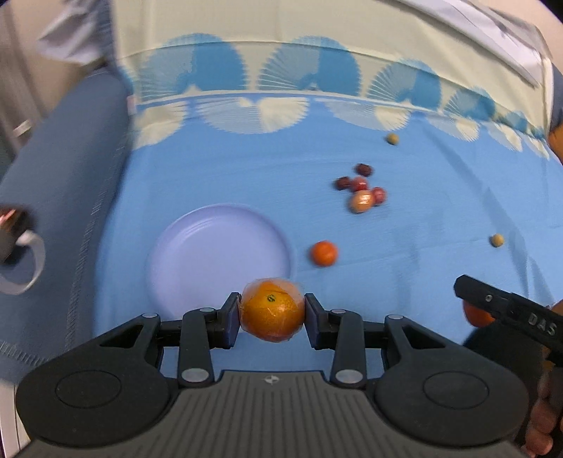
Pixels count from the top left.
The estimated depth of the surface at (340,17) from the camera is 45 cm.
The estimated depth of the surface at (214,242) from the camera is 38 cm.
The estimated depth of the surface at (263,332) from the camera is 12 cm.
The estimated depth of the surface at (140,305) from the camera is 32 cm.
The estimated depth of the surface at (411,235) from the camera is 40 cm.
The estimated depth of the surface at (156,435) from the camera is 4 cm.
